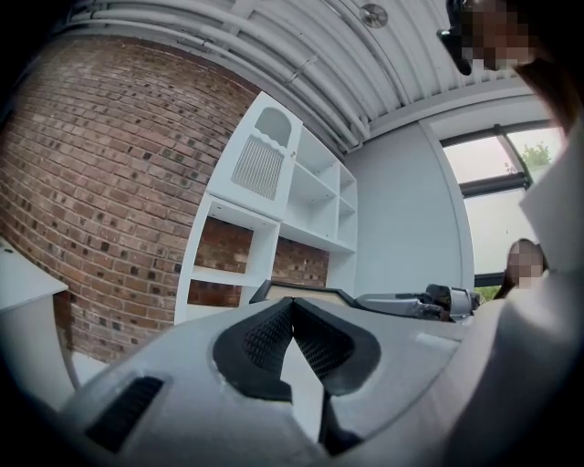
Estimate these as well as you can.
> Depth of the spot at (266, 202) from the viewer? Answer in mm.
About 506 millimeters.
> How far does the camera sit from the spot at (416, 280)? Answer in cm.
Depth: 83.3 centimeters.
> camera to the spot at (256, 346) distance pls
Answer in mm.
Around 62 millimeters.
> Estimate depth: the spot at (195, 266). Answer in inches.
Depth: 19.5 inches.
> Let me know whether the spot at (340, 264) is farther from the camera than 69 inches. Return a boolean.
false
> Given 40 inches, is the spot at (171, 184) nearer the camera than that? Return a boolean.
true
